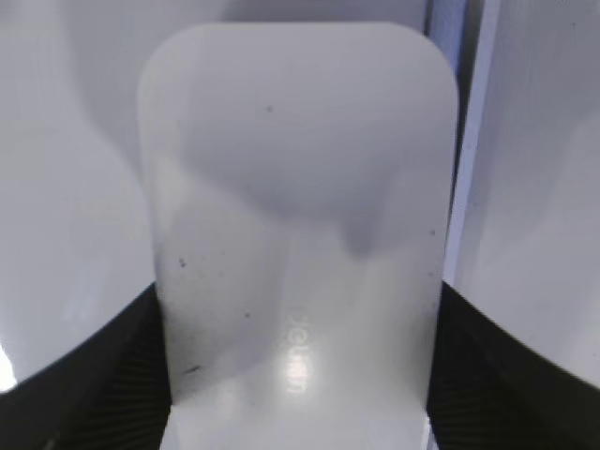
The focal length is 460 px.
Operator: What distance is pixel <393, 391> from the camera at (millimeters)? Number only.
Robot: 106
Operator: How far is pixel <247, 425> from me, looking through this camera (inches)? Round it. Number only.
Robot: 4
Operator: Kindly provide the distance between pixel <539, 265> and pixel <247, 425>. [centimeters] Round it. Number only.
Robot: 12
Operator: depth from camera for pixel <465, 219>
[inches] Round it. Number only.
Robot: 6
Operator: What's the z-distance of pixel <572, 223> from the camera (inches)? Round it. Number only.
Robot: 7
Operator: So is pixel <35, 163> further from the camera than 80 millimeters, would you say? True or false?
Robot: True
